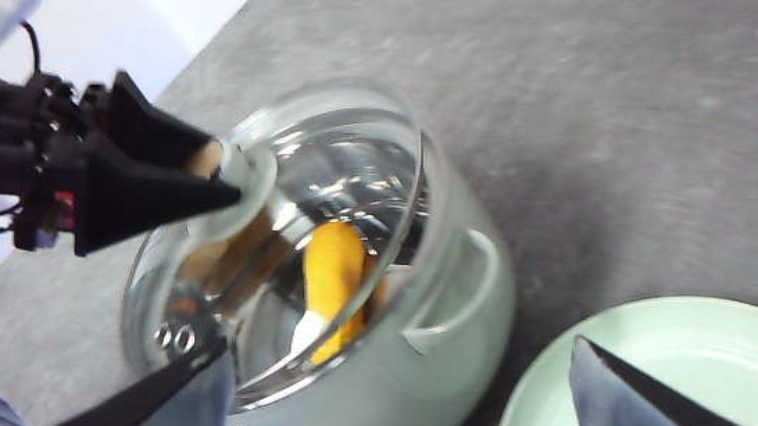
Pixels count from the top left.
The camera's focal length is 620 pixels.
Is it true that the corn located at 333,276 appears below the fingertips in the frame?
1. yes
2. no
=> 2
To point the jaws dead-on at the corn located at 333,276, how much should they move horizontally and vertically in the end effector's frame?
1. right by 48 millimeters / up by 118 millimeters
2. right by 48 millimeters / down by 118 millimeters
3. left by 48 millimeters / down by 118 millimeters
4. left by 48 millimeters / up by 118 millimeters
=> 3
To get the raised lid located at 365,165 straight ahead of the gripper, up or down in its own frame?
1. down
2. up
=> 1
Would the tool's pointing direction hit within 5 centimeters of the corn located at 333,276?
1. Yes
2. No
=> 2
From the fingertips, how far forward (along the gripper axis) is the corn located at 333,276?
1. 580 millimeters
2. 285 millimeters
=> 2
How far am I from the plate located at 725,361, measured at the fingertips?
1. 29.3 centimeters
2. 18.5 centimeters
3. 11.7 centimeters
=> 1
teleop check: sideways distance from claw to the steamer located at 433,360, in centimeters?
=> Right by 1.8 centimeters
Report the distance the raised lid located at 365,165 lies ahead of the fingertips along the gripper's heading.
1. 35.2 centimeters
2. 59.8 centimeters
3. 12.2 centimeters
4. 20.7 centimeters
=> 1
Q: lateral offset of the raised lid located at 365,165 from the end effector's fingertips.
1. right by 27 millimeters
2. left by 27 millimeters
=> 2
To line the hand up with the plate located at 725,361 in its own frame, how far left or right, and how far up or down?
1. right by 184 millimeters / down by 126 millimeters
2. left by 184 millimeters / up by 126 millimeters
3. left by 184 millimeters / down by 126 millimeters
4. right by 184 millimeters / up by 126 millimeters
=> 1
